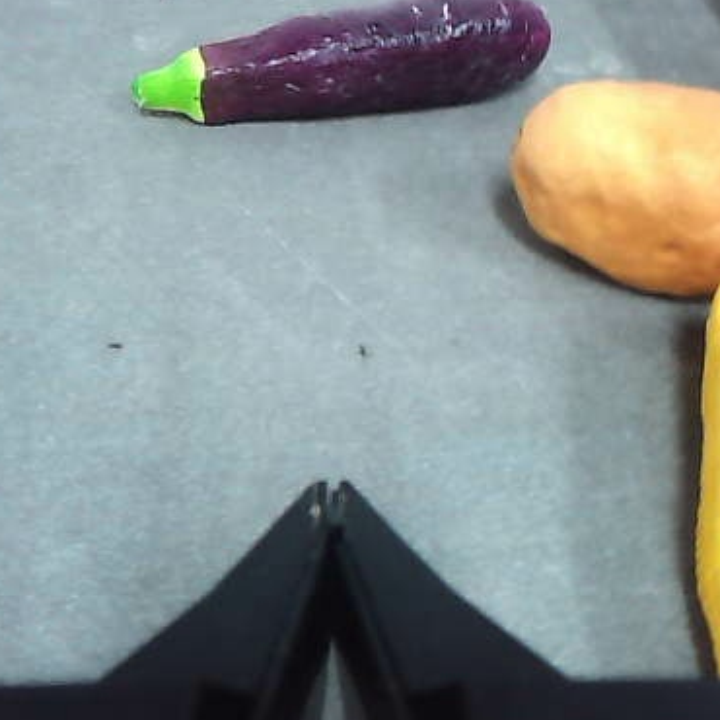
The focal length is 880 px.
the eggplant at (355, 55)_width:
40 millimetres
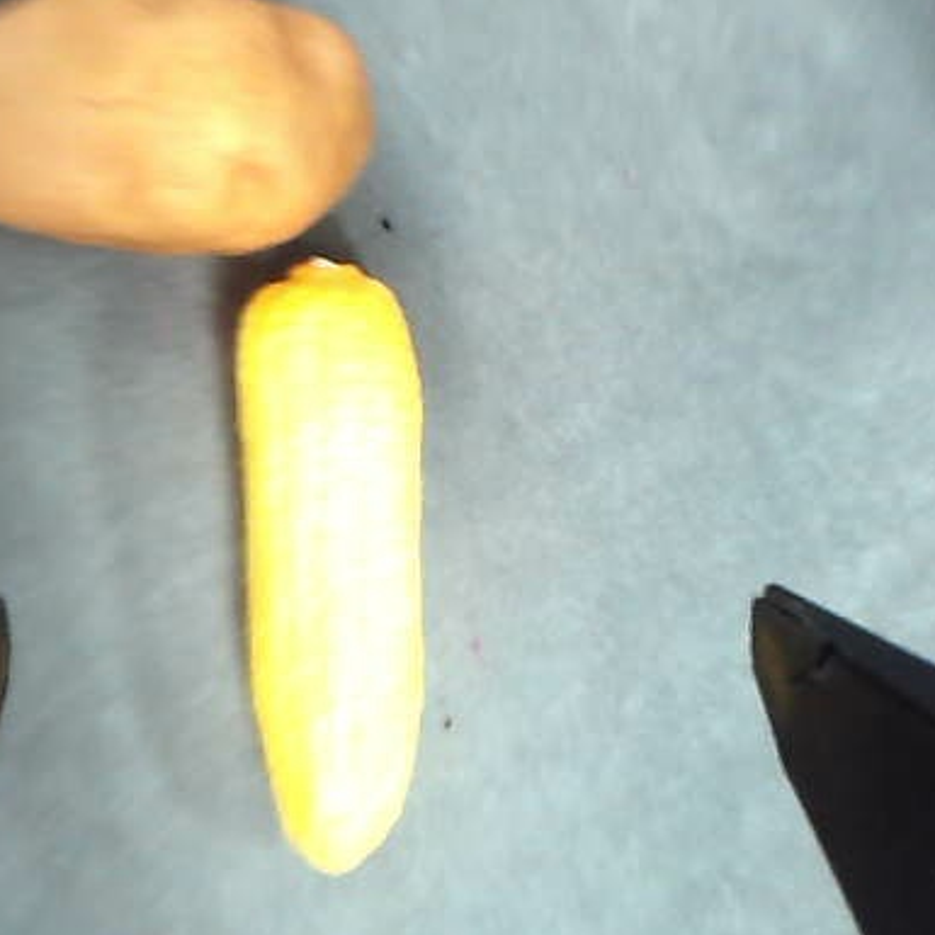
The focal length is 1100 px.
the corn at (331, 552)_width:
40 millimetres
